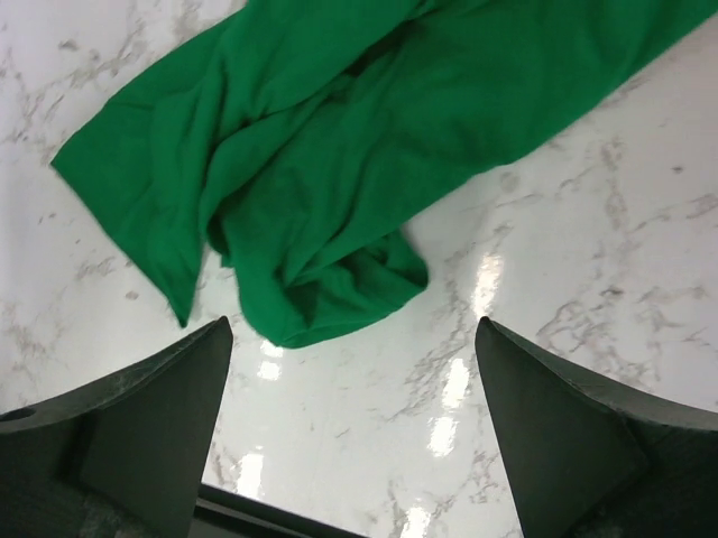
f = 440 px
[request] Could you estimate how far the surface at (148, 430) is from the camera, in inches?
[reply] 3.6 in
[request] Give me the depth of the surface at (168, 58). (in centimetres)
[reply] 28.3 cm
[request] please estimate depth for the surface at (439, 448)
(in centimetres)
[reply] 31.3 cm
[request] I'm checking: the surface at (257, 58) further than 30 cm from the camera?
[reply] Nope
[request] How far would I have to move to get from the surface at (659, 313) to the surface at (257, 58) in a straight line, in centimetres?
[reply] 28.7 cm
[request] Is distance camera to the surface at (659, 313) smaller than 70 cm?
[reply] Yep
